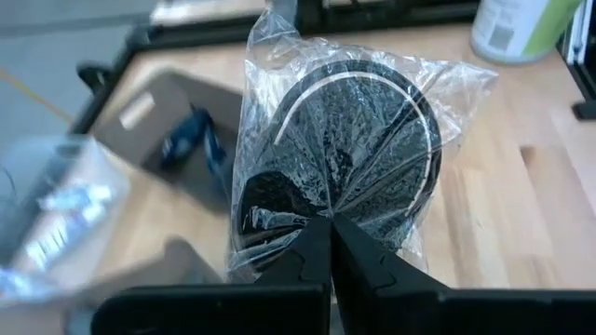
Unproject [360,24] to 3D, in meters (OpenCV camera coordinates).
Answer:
(0.104, -0.251, 0.517)

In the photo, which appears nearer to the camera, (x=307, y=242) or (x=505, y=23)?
(x=307, y=242)

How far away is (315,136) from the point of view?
0.396ft

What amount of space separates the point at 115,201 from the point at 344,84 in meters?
0.398

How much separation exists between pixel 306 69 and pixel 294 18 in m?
0.482

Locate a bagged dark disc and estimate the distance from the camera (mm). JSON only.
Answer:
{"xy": [358, 153], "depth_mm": 121}

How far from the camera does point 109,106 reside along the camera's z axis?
20.93 inches

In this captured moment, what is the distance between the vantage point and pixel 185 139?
42.6 cm

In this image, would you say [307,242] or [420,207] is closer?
[307,242]

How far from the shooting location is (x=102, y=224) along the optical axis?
1.288 ft

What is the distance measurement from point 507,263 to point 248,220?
0.961ft

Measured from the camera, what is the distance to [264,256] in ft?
0.389

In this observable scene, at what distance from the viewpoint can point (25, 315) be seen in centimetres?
28.6

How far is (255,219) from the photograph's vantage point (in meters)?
0.121

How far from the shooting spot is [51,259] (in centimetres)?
37.6

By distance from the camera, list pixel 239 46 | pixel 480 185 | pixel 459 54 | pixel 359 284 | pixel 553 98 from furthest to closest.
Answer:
pixel 239 46, pixel 459 54, pixel 553 98, pixel 480 185, pixel 359 284

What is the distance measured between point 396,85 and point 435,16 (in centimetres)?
47.0

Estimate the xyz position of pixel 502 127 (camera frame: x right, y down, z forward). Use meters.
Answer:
(0.254, -0.054, 0.376)
